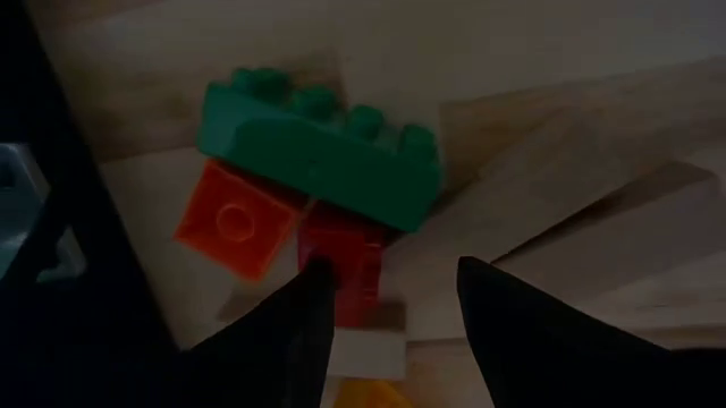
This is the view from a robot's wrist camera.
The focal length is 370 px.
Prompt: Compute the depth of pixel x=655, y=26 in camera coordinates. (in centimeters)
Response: Estimated at 10 centimeters.

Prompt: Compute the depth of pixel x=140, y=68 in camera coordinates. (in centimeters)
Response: Estimated at 13 centimeters.

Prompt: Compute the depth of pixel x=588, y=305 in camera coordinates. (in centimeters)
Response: Estimated at 14 centimeters.

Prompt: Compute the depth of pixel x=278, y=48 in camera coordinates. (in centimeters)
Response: Estimated at 12 centimeters.

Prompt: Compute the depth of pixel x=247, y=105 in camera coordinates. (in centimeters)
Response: Estimated at 9 centimeters.

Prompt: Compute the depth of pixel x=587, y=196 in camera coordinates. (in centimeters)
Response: Estimated at 11 centimeters.

